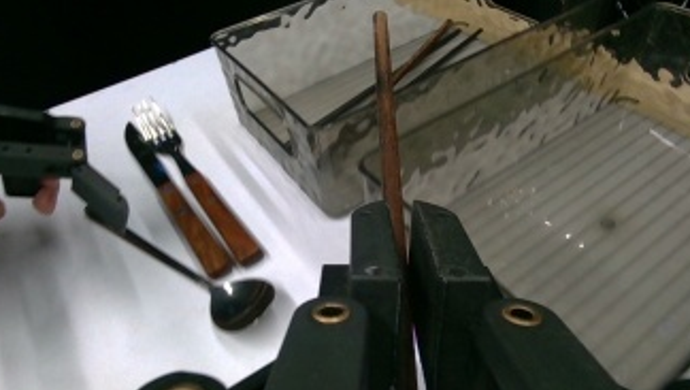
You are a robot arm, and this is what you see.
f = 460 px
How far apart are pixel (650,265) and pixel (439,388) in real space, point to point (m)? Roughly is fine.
0.24 m
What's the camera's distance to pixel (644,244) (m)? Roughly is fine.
0.27 m
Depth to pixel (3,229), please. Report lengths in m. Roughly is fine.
0.34 m
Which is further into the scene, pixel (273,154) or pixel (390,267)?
pixel (273,154)
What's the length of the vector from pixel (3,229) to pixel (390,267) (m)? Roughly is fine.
0.36 m
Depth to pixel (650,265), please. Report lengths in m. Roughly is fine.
0.26 m
